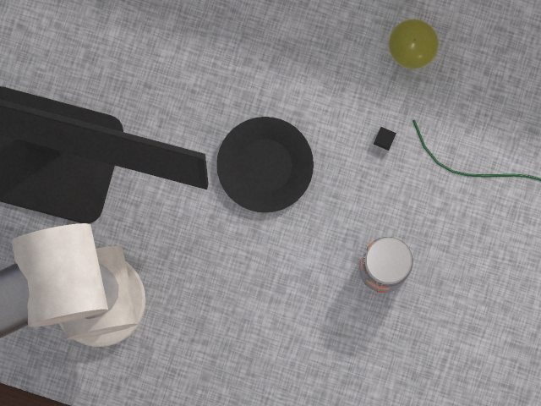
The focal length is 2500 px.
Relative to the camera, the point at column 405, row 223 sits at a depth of 3.78 m.
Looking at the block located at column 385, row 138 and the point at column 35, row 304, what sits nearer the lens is the point at column 35, row 304.
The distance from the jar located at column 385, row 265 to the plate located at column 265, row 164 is 0.27 m.
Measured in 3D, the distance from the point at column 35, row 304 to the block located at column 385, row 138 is 0.75 m.
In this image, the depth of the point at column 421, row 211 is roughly 3.78 m.
